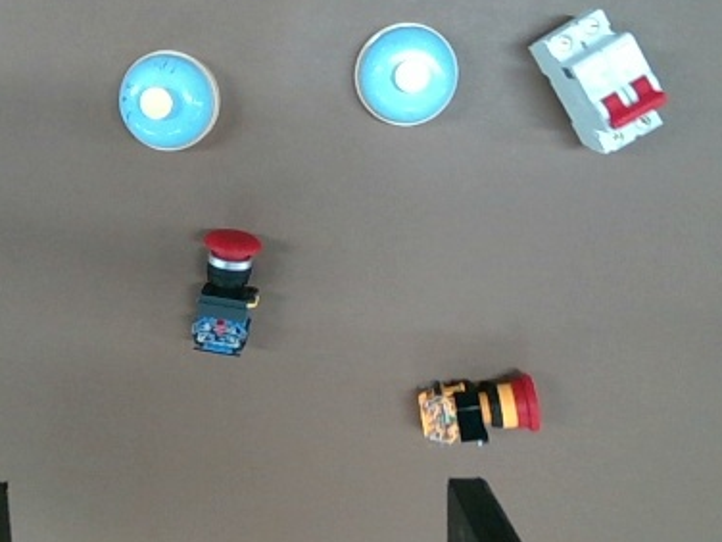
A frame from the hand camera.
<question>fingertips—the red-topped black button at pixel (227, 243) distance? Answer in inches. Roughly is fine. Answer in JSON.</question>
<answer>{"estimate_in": 13}</answer>
